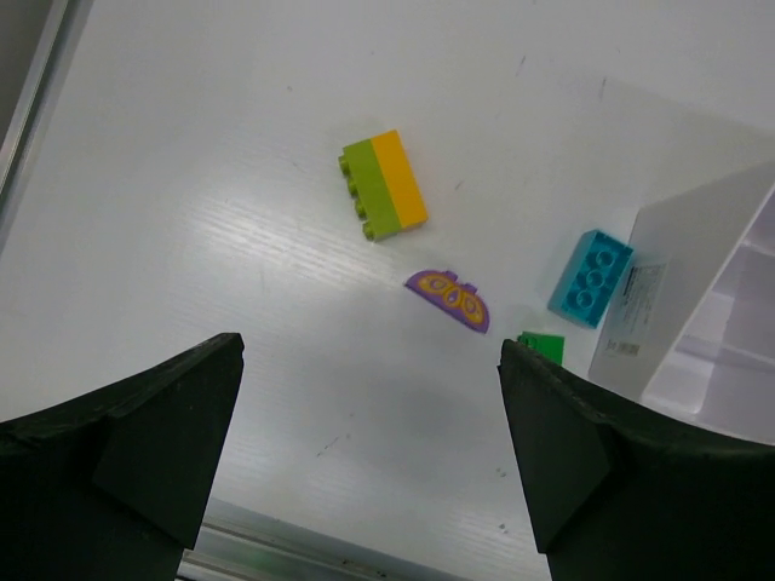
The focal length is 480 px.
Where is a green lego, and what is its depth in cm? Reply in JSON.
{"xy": [550, 345], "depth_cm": 32.1}
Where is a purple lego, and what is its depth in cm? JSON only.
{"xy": [437, 287], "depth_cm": 31.6}
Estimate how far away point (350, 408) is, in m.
0.344
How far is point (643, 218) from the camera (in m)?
0.346
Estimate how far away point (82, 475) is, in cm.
7.3
